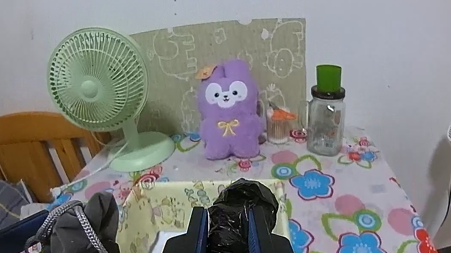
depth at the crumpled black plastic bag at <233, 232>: 11.4 cm
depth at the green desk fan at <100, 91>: 42.9 cm
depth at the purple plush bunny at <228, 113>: 53.9 cm
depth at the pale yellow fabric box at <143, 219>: 33.5 cm
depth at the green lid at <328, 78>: 46.6 cm
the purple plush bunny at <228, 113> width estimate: 12.7 cm
